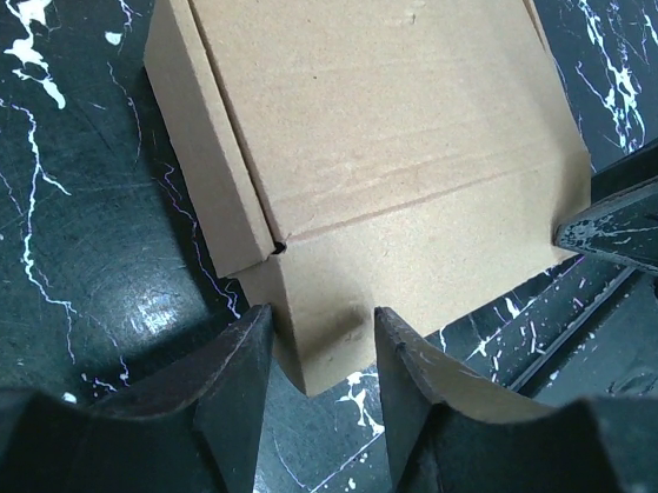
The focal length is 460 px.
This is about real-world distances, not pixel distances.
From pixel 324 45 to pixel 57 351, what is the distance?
0.135 meters

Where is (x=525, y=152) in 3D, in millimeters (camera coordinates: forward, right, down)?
(201, 86, -41)

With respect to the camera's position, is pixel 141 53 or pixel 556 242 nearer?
pixel 141 53

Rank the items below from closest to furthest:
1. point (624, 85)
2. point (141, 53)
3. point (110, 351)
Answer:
point (110, 351)
point (141, 53)
point (624, 85)

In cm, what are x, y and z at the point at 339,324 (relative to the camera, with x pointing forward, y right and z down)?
(14.5, 0.3, 2.5)

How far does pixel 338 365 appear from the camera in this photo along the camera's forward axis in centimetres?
14.6

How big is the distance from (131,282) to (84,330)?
0.072ft

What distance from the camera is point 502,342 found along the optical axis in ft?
0.913

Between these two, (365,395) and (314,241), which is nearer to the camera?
(314,241)

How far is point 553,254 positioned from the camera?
21.3cm

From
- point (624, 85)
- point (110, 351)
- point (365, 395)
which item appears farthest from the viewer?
point (624, 85)

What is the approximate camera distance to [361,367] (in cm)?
15.2

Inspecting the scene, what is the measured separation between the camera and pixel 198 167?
0.503 ft

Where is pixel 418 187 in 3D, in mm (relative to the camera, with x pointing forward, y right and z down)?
(165, 32, -21)

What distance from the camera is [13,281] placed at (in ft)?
0.478

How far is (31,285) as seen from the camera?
14.8cm

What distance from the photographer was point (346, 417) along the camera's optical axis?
0.197 m

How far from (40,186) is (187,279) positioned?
0.058m

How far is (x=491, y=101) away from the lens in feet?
0.643

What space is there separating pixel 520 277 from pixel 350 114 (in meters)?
0.104

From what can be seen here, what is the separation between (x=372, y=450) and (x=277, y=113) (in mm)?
162

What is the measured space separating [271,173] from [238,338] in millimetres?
52
